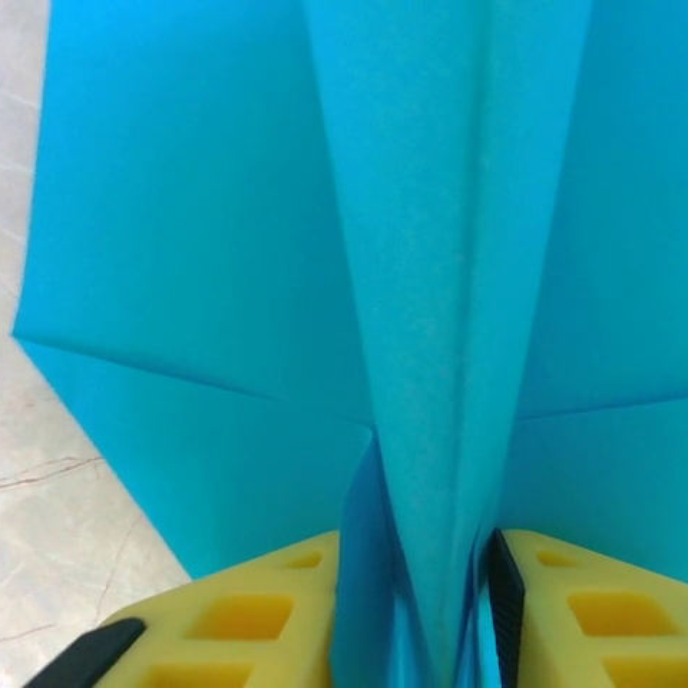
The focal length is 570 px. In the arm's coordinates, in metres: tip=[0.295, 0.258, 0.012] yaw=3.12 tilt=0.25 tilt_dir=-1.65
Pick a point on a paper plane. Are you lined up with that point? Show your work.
Paper plane: at (456, 258)
Spot straight below the gripper: (429, 558)
Gap right in the image ≈ 0.005 m
Gap up in the image ≈ 0.049 m
Image right, in the arm's axes = (cos(yaw), sin(yaw)) = (cos(3.12), sin(3.12)) = (-1.000, 0.022)
Image up, in the arm's axes = (-sin(yaw), cos(yaw)) = (-0.022, -1.000)
Move = gap right × image right + gap up × image up = 0.005 × (-1.000, 0.022) + 0.049 × (-0.022, -1.000) = (-0.006, -0.049) m
Target = tip + move = (0.295, 0.258) + (-0.006, -0.049) = (0.289, 0.209) m
Distance to move = √((-0.006)² + (-0.049)²) = 0.049 m
Lined up (within 0.02 m)? 0.049 ≥ 0.02, so no
